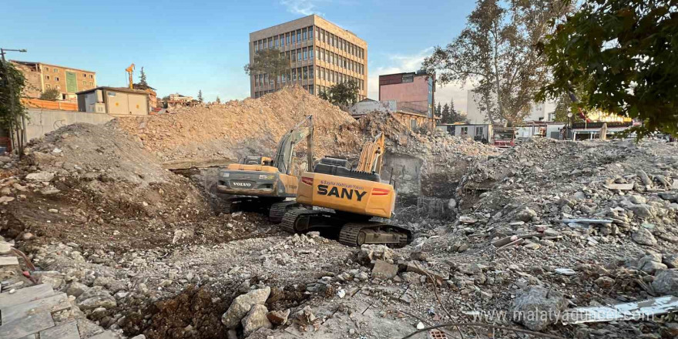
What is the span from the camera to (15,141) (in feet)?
37.2

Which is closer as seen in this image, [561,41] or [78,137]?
[561,41]

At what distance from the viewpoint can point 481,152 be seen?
54.3 ft

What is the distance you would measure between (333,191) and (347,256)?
1.96m

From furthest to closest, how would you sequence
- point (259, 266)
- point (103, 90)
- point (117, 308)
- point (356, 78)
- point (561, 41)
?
point (356, 78) → point (103, 90) → point (259, 266) → point (117, 308) → point (561, 41)

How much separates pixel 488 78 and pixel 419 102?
3079cm

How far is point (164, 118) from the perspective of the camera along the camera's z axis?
601 inches

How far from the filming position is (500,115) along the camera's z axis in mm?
17625

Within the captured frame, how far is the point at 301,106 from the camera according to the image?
22547mm

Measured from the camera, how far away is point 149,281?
13.4 ft

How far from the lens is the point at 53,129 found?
1507cm

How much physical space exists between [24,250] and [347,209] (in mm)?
5043

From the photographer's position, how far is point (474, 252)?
5.30 meters

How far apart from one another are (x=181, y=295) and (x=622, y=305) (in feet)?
13.8

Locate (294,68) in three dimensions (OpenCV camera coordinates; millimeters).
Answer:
(-7364, -16842, 53906)

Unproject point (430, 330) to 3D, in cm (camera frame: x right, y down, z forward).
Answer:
(76, 135, 271)

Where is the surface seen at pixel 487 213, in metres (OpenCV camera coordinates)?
(3.52, 1.03, 7.70)

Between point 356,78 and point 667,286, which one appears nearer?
point 667,286

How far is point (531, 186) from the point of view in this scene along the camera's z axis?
867 cm

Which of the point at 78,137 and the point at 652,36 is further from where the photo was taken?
the point at 78,137

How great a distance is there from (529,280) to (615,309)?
2.52 feet

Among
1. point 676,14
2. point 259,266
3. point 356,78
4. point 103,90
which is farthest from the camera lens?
point 356,78

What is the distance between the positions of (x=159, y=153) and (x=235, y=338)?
1252 centimetres
